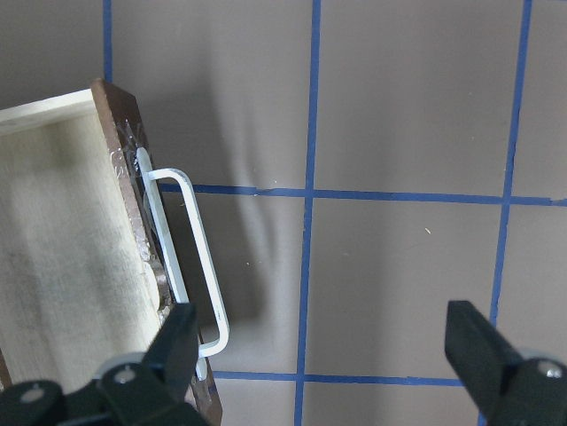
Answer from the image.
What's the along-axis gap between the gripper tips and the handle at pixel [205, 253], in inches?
approximately 9.1 in
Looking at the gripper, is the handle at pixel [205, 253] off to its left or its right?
left
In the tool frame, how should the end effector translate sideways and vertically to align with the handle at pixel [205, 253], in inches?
left by 3.9 in / down by 2.0 in
